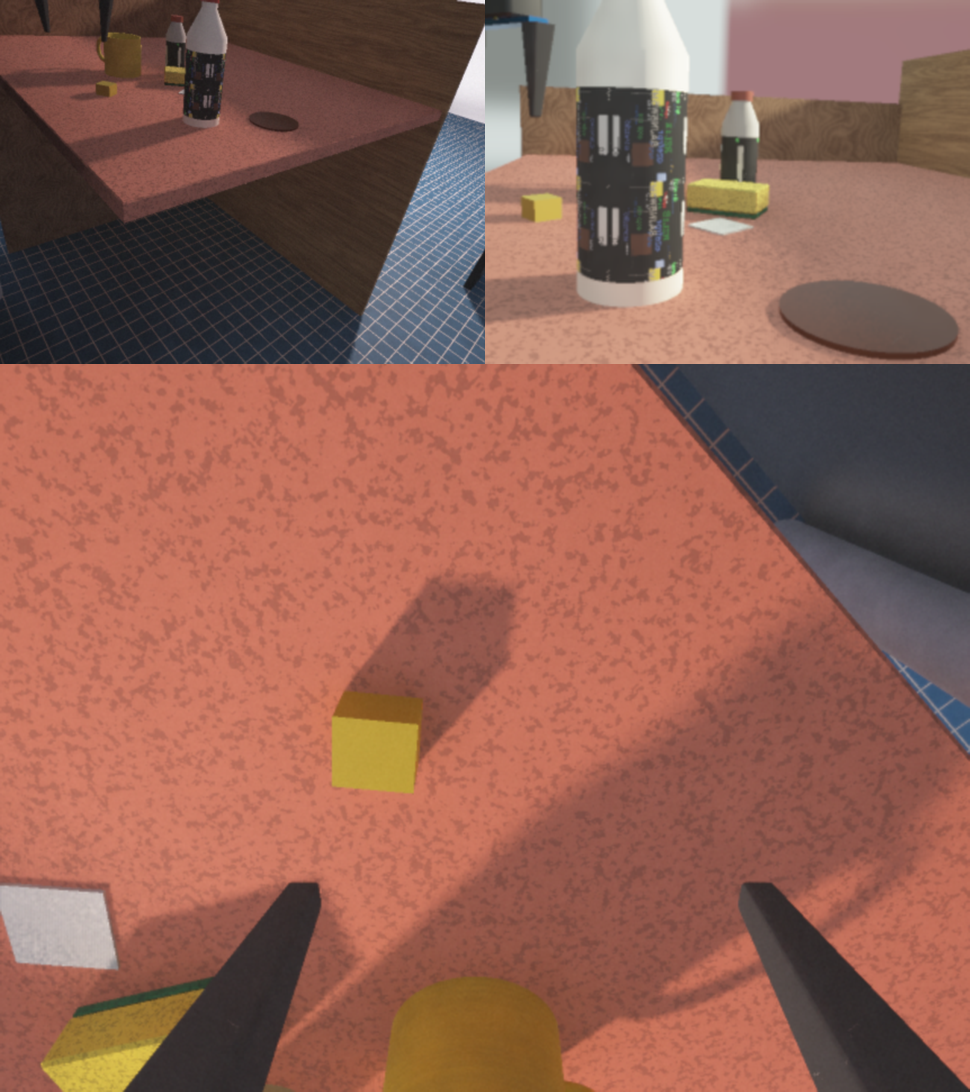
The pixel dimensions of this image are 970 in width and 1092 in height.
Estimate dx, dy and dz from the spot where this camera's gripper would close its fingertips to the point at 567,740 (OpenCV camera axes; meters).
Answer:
(0.023, -0.036, 0.103)

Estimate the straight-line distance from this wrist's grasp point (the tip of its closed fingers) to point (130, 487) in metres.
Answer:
0.188

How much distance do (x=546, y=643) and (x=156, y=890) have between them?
0.211 m

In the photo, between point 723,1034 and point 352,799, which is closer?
point 352,799

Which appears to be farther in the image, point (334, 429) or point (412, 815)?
point (412, 815)

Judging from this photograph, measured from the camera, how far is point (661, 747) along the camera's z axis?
270 millimetres

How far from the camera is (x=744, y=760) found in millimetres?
273

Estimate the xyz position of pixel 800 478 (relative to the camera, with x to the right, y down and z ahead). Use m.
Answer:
(0.420, -0.331, 0.880)

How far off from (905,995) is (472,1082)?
227mm

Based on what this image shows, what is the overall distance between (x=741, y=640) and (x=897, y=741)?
0.272 ft

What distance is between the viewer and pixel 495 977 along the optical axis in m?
0.330

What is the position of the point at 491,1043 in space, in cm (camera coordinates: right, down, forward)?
(0.3, 14.2, 29.7)

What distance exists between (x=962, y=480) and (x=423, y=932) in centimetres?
53.7

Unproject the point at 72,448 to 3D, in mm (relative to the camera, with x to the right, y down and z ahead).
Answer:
(-136, -92, 219)

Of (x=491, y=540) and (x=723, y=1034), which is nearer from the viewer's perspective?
(x=491, y=540)

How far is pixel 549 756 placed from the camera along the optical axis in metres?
0.272

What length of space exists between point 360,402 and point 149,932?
256 mm

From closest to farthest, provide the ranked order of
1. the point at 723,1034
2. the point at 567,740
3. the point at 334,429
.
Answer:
the point at 334,429, the point at 567,740, the point at 723,1034

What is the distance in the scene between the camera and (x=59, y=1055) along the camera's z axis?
31.1 cm

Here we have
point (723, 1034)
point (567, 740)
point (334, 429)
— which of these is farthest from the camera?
point (723, 1034)

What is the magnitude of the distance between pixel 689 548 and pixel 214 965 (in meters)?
0.288

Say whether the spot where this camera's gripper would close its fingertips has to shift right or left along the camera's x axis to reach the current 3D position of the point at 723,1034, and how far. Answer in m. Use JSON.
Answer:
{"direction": "right", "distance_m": 0.115}

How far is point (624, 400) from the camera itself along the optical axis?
212mm

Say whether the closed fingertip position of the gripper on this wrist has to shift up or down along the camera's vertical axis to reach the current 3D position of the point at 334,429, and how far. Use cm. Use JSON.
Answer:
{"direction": "up", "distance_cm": 13.9}

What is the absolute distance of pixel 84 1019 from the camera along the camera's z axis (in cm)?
32.9

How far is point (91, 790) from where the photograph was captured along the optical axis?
0.280 metres

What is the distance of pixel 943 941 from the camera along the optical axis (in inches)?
12.59
